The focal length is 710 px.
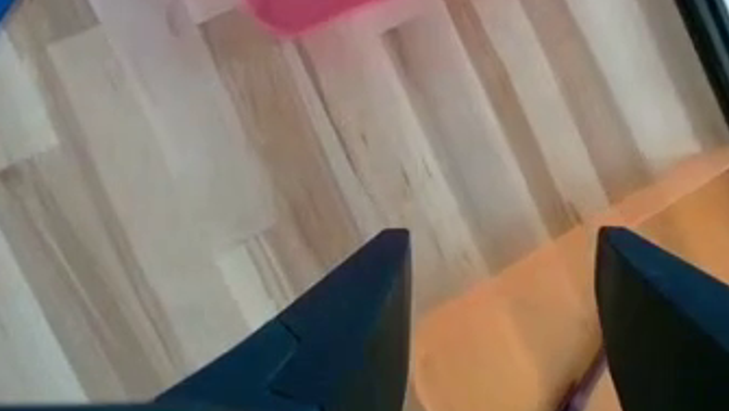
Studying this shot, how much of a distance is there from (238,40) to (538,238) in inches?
8.23

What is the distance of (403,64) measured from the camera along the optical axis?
15.97 inches

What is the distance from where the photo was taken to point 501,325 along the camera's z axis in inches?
16.63

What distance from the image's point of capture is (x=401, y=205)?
1.348ft

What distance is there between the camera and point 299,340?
72mm

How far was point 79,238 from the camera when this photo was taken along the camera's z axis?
0.39 m

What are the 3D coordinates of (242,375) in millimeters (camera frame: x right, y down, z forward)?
(-10, 15, 66)

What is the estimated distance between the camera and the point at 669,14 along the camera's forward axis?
1.387 feet

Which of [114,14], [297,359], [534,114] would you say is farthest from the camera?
[534,114]

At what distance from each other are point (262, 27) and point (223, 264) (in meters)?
0.13

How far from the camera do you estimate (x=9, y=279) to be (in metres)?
0.39

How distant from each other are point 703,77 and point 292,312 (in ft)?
1.40

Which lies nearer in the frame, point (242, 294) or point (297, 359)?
point (297, 359)

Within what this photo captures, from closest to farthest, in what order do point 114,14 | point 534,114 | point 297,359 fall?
point 297,359 → point 114,14 → point 534,114

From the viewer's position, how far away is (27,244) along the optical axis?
0.39 metres

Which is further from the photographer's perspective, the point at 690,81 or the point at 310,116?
the point at 690,81

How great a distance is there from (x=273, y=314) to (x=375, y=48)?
0.523 feet

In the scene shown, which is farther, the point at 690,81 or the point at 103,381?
the point at 690,81

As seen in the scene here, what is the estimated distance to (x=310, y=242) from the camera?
40.5cm

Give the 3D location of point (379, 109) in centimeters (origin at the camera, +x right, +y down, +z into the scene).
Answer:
(1.0, -5.5, 40.5)

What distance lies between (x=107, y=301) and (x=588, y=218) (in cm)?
27.6

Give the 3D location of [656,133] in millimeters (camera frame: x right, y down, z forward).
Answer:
(184, -45, 427)
